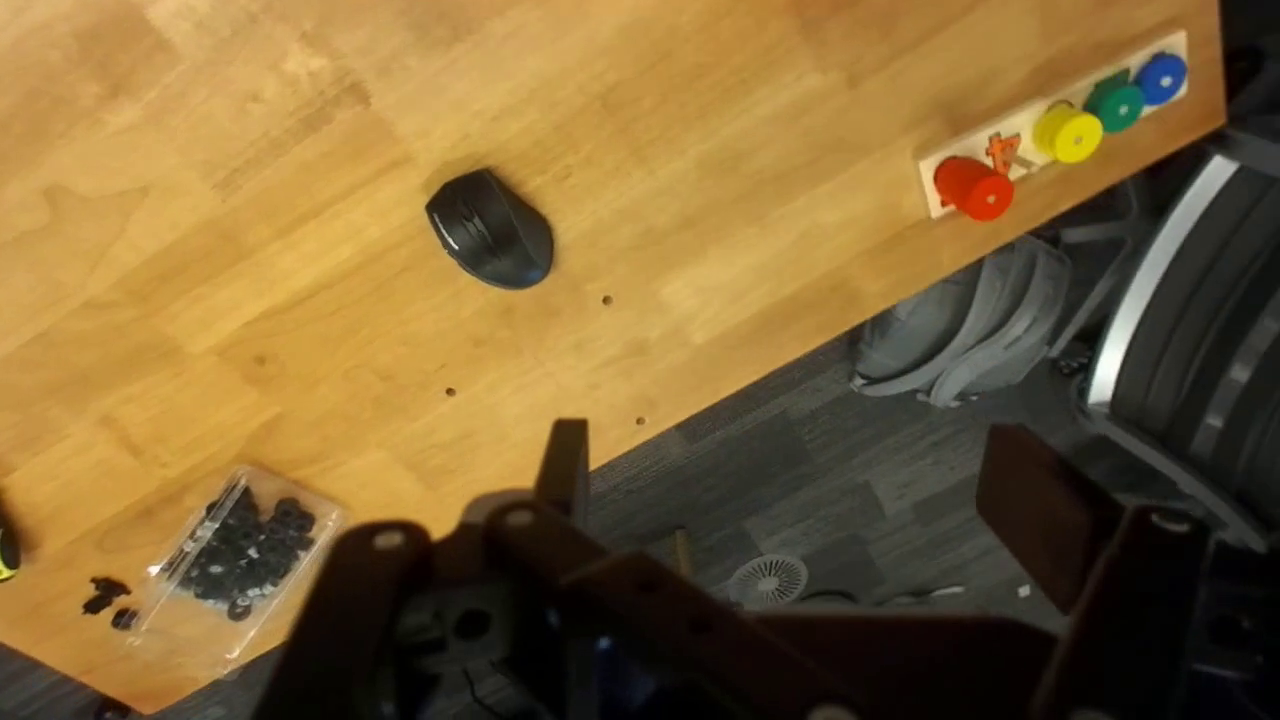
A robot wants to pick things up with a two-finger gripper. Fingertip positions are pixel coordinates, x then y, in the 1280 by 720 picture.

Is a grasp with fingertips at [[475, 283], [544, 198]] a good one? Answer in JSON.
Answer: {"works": true}

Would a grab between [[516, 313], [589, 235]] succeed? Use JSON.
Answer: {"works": false, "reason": "slips"}

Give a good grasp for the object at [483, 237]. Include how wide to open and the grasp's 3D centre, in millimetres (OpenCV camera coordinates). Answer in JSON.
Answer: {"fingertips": [[451, 265], [528, 183]], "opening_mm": 89, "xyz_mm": [-116, -105, 555]}

